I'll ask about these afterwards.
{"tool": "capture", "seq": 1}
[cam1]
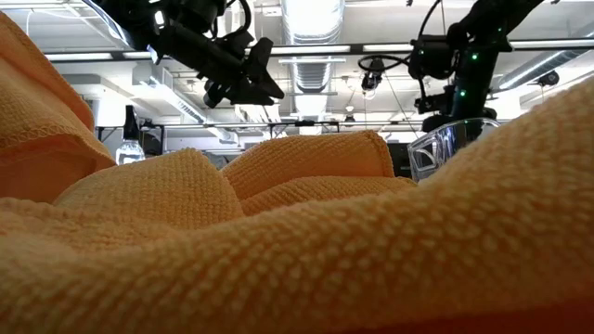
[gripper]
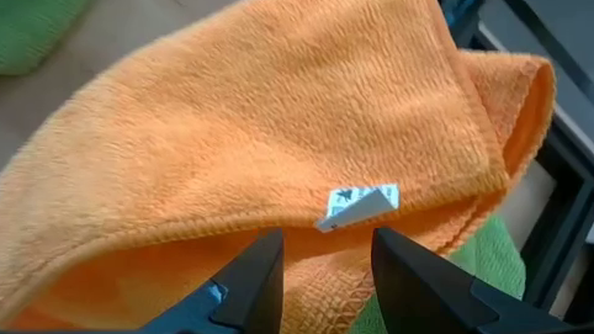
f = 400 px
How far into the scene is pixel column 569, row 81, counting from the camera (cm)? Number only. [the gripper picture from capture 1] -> 149.5
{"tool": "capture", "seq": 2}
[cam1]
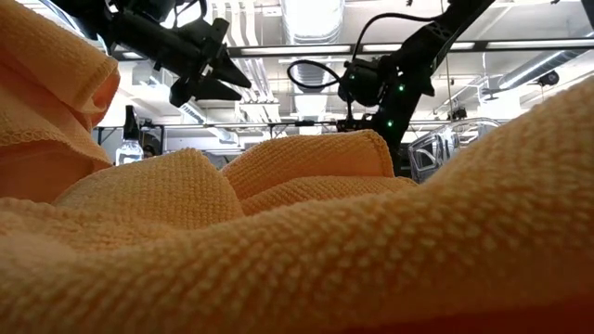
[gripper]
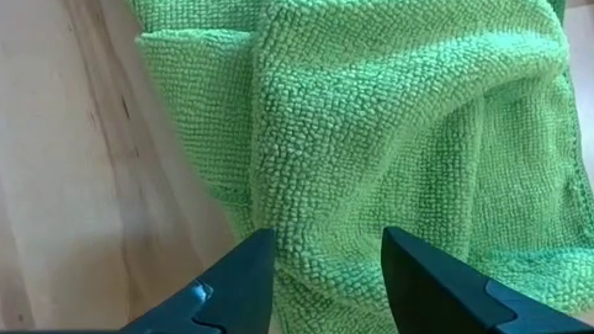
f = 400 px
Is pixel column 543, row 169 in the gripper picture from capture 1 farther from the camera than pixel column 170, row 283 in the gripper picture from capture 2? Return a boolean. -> true
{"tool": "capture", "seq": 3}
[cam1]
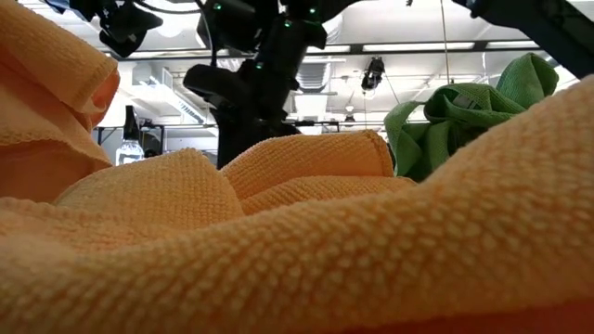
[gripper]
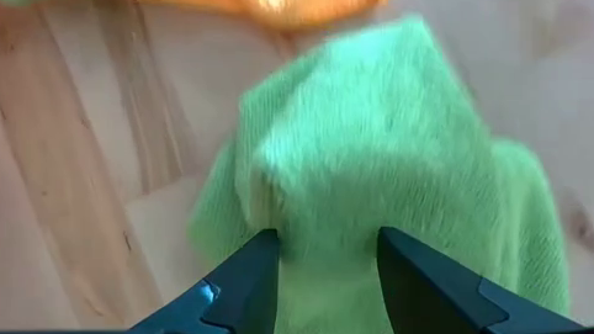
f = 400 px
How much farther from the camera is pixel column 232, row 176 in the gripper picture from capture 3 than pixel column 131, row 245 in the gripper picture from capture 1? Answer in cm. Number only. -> 5.3
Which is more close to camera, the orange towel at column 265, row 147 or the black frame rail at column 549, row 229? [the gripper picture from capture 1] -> orange towel
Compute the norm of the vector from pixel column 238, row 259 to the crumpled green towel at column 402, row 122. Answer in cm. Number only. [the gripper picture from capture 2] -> 6.4
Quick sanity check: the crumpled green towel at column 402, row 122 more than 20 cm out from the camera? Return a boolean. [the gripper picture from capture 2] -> false
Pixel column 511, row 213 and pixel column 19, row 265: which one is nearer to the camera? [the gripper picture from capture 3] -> pixel column 511, row 213
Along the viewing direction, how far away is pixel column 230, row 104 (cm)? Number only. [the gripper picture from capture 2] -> 12.7
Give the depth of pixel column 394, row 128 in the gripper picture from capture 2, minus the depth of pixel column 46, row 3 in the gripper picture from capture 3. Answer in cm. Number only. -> -7.8
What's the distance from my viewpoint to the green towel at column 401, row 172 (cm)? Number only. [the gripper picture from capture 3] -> 10.5
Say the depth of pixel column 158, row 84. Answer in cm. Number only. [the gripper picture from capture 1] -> 14.8
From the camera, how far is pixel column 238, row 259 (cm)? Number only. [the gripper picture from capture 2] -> 8.3
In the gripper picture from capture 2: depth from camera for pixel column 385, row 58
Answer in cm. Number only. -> 11.9
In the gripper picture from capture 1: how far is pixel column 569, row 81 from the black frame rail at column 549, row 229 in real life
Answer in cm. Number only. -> 155.5
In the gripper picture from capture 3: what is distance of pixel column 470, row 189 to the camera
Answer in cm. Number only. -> 10.8
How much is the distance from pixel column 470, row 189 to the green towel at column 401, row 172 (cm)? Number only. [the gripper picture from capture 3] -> 2.1
